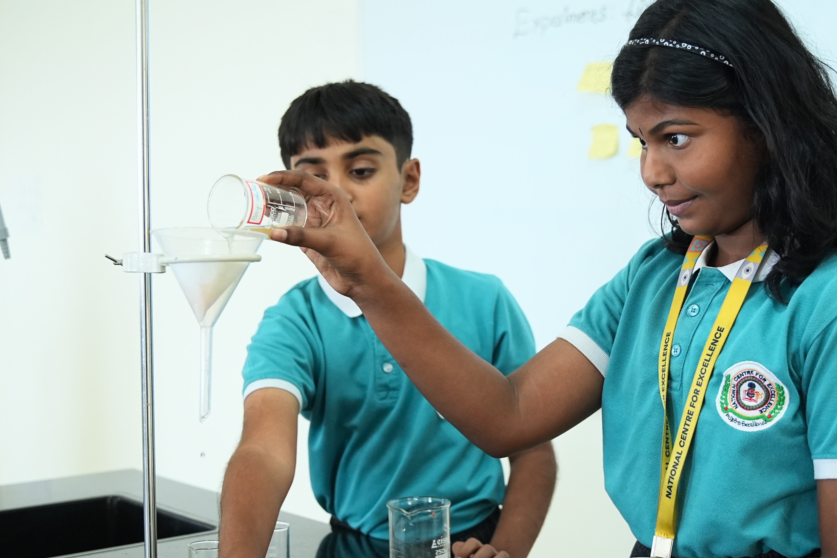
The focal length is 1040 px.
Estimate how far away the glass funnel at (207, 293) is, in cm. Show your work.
Endpoints: (156, 228), (206, 415)
Actual size ≈ 18.1 cm
Apparent size = √((206 - 156)² + (415 - 228)²) = 194 px
Depth = focal length × actual size / apparent size = 1040 × 18.1 / 194 = 97.0 cm
